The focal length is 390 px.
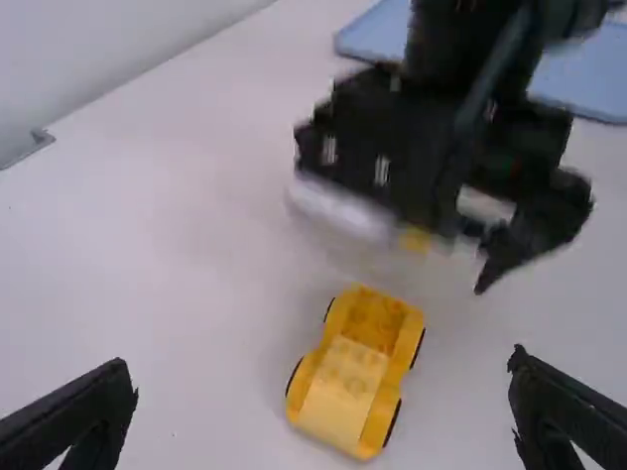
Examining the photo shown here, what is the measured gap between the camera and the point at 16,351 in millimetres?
256

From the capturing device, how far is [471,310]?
268 mm

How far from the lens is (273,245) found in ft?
1.018

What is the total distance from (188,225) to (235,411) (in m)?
0.161

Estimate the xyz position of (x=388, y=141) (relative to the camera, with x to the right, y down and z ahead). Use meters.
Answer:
(0.027, -0.034, 0.142)

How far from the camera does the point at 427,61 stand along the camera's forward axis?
0.159 meters

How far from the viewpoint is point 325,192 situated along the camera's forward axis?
5.74 inches

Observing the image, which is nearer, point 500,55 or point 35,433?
point 35,433

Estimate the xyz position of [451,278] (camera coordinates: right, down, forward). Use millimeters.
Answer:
(103, 32, 286)

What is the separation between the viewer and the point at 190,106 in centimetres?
45.0

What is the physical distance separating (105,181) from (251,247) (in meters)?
0.167

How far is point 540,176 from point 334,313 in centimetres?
13.4

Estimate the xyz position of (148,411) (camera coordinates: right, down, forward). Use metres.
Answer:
(-0.098, 0.105, 0.229)

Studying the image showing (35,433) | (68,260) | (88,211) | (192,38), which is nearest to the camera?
(35,433)

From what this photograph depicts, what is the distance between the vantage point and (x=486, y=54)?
14.6 cm

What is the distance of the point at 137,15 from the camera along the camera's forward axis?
49.0 centimetres

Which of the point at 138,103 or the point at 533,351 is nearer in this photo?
the point at 533,351

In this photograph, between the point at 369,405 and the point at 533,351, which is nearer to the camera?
the point at 369,405

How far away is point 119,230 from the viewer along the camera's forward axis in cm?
32.5

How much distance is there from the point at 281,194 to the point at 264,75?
8.76 inches

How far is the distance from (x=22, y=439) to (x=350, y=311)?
192 mm

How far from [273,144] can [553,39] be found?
284 millimetres

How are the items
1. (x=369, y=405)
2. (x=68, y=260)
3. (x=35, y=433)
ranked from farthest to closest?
(x=68, y=260) → (x=369, y=405) → (x=35, y=433)
